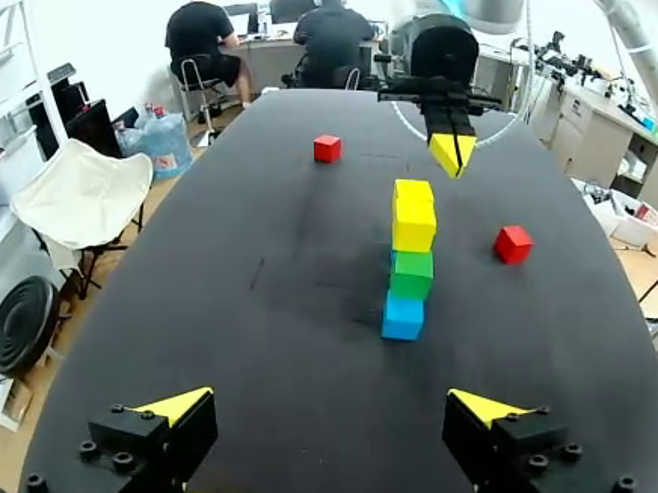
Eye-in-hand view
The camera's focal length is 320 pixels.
**Which is at less depth: the spot at (156, 397) or the spot at (213, 308)?**
The spot at (156, 397) is closest.

**From the camera's point of view, is the spot at (554, 64) or the spot at (421, 160) farther away?**
The spot at (554, 64), it's more distant.

**Checking: how far is the spot at (156, 397) from the spot at (421, 160)?**
Looks like 47.6 centimetres.

**Is the spot at (227, 422) at less than 9.1 centimetres from the camera? (Y/N)**
N

